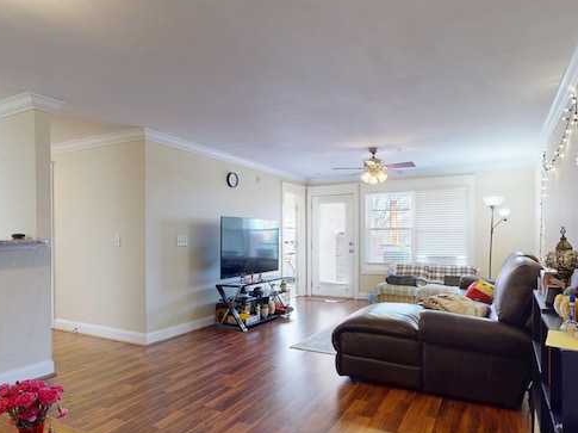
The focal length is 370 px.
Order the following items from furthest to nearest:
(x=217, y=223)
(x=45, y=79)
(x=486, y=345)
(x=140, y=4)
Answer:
(x=217, y=223), (x=45, y=79), (x=486, y=345), (x=140, y=4)

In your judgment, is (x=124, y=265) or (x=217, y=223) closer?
(x=124, y=265)

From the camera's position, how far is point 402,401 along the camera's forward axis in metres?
2.67

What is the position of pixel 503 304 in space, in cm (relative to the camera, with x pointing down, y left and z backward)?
(64, -156, -257)

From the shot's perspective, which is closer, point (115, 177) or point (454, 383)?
point (454, 383)

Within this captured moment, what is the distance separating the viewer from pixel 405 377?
2.81 m

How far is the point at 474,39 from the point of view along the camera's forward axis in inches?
87.8

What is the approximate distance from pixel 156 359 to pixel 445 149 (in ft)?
14.3

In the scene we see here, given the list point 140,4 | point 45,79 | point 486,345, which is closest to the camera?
point 140,4

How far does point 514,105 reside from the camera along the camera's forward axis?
130 inches

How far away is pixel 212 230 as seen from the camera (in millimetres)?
5171

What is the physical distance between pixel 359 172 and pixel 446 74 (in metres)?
3.77

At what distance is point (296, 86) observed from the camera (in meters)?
2.96

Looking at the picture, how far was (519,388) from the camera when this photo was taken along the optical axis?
2.42 meters

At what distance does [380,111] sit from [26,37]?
2.68 meters

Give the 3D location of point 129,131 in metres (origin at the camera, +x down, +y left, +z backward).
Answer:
(-0.95, 1.79, -4.37)

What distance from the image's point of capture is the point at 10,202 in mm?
3537

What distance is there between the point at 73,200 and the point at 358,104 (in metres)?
3.78

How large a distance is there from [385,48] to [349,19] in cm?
41

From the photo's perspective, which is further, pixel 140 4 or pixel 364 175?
pixel 364 175

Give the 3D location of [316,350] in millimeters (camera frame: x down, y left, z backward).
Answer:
(1438, -299, -3891)

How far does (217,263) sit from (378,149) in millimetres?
2726

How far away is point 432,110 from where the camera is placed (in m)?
3.47
